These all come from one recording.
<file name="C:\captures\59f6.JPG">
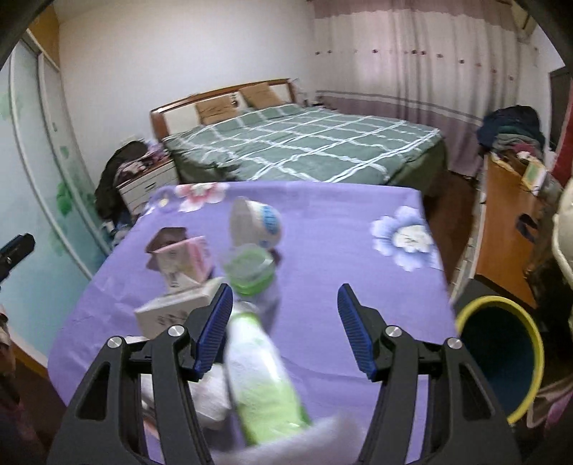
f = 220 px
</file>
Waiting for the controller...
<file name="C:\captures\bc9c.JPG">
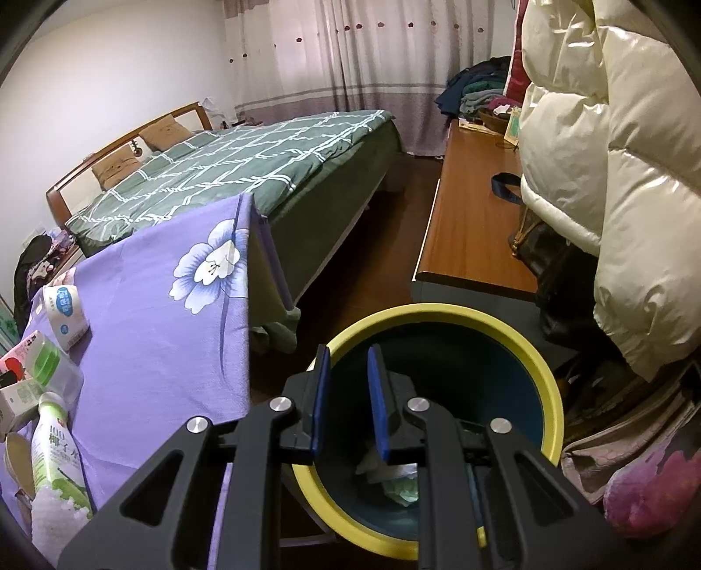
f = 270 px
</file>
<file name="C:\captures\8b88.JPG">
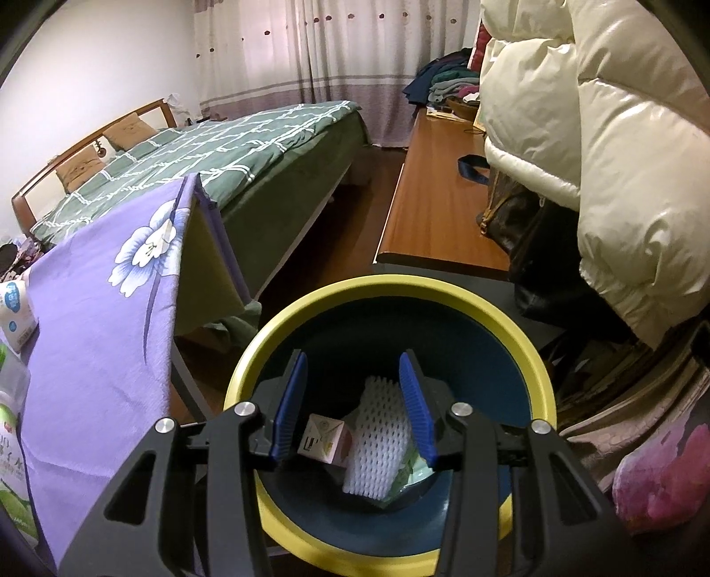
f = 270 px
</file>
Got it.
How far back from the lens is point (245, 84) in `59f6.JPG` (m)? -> roughly 2.242 meters
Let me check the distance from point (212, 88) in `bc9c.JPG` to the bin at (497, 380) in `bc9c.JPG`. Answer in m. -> roughly 3.613 meters
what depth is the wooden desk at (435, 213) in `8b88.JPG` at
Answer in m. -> roughly 0.541 meters
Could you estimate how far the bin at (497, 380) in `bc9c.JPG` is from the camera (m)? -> roughly 0.243 meters
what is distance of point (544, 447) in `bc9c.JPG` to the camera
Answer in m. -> roughly 0.148 meters
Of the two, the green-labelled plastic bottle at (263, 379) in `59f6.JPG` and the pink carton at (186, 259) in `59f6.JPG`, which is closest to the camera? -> the green-labelled plastic bottle
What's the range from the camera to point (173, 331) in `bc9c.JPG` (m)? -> roughly 0.215 meters
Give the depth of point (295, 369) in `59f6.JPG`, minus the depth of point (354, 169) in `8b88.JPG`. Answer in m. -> -1.971 meters
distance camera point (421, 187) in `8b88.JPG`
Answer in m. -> roughly 0.630 meters
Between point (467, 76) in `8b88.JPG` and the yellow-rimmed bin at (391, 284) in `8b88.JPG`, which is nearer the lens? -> the yellow-rimmed bin at (391, 284) in `8b88.JPG`
